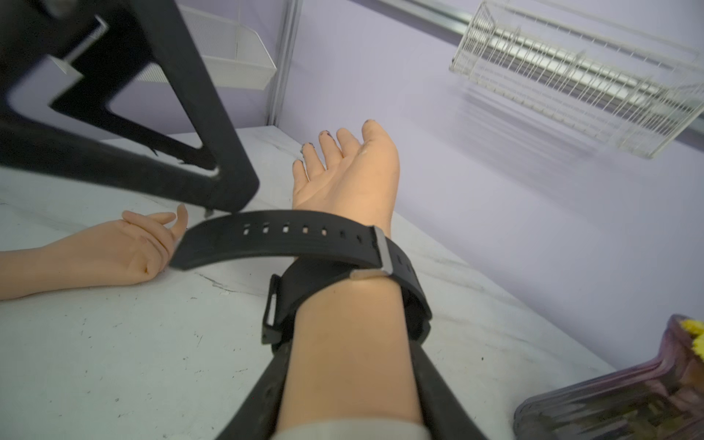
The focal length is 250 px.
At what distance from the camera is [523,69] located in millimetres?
433

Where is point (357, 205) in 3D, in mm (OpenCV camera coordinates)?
(5, -5, 119)

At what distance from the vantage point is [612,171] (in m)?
0.429

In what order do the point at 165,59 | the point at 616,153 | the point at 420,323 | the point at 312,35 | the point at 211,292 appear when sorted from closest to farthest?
1. the point at 165,59
2. the point at 420,323
3. the point at 211,292
4. the point at 616,153
5. the point at 312,35

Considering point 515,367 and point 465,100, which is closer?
point 515,367

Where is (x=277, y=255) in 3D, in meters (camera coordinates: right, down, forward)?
(-0.022, 0.012, 0.077)

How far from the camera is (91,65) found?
122 millimetres

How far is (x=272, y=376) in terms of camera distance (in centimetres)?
7.5

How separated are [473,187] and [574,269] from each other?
0.244 meters

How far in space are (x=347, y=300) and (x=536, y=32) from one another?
553 mm

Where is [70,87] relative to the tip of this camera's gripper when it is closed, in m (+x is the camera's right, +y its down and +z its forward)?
(-0.139, -0.110, 0.027)

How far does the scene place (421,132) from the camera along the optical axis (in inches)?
22.86

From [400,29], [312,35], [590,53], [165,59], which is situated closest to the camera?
[165,59]

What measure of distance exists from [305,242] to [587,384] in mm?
409

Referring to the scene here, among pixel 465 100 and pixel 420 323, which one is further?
pixel 465 100

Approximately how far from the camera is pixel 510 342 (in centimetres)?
44.3

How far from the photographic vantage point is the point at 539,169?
483mm

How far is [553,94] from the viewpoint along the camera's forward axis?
1.390ft

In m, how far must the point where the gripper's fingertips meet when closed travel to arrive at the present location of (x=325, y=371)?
0.033

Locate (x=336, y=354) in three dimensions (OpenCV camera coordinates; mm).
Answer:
(-3, 35, 68)

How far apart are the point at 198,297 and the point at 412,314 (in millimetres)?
300

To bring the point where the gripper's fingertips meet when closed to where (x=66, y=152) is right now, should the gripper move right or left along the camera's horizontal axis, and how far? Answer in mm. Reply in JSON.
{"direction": "left", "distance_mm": 67}

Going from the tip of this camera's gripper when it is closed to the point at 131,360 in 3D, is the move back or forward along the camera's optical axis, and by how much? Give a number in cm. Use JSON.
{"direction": "forward", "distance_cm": 14.4}

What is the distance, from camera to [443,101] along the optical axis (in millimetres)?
539

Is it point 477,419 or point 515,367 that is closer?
point 477,419

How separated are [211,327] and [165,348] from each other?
44 millimetres

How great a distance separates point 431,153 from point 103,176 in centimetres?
59.3
